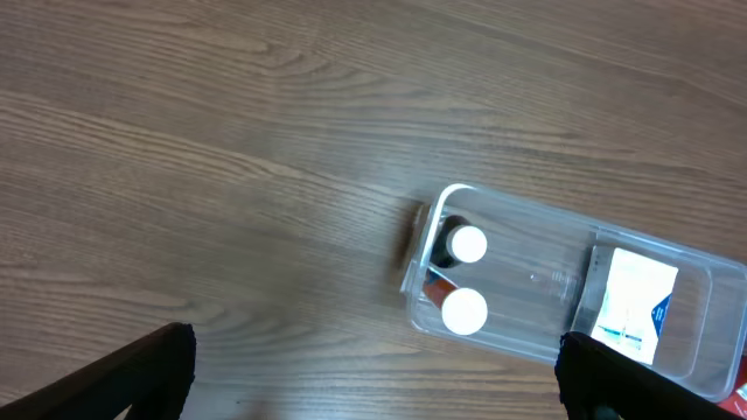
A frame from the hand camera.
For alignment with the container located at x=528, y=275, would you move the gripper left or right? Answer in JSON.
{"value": "right"}
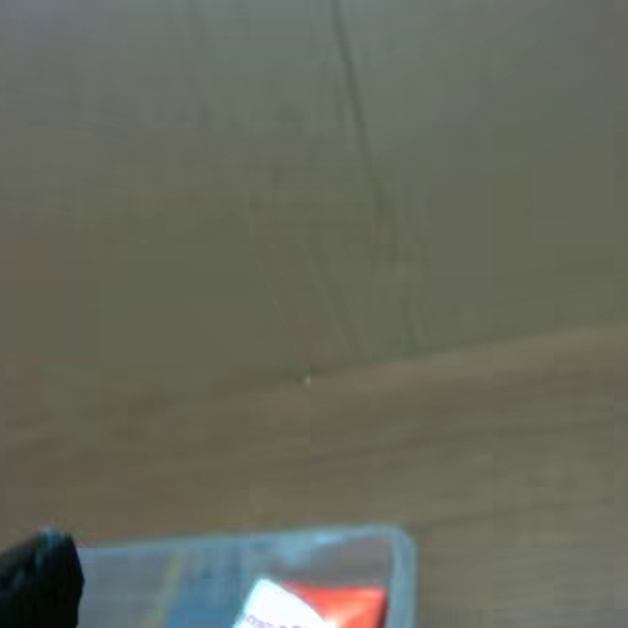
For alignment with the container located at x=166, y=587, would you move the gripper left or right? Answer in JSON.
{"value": "left"}
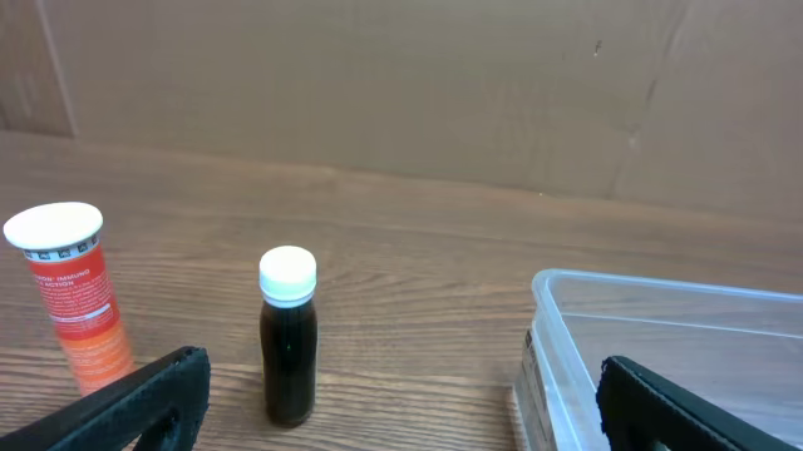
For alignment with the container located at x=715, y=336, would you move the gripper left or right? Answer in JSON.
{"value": "right"}
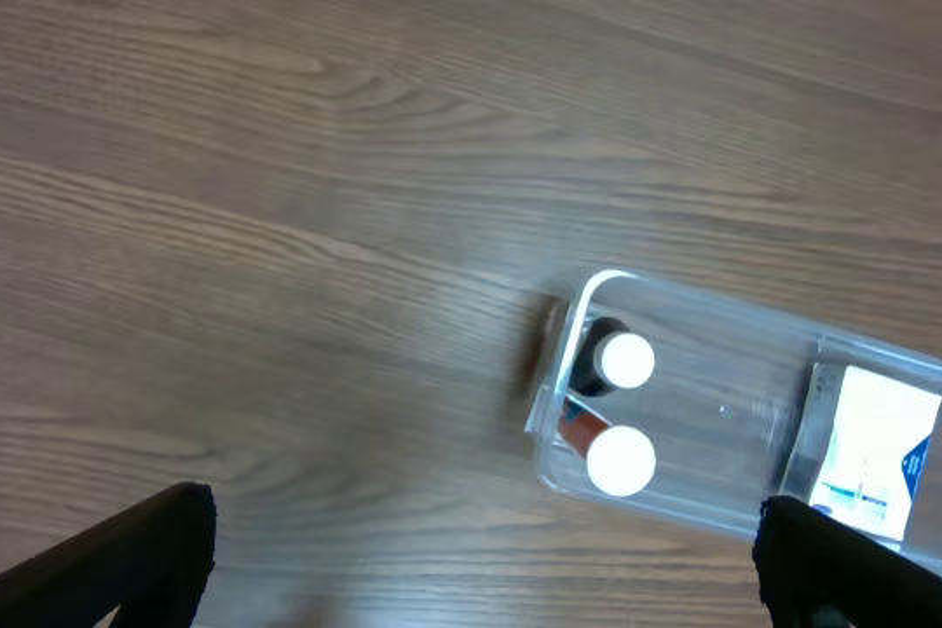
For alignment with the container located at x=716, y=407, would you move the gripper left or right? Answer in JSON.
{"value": "right"}
